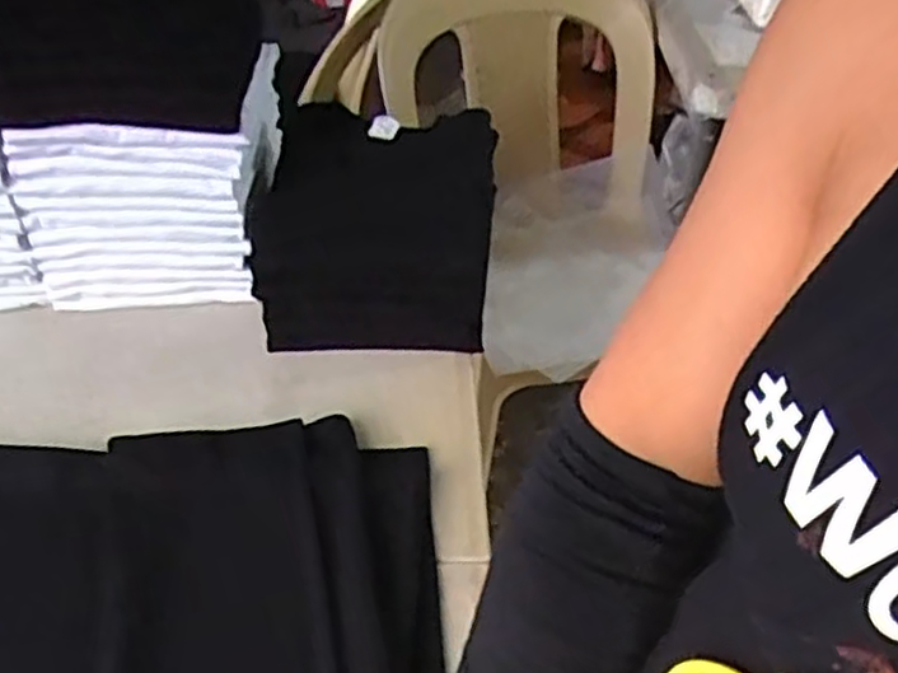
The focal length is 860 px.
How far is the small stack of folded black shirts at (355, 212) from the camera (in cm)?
84.8
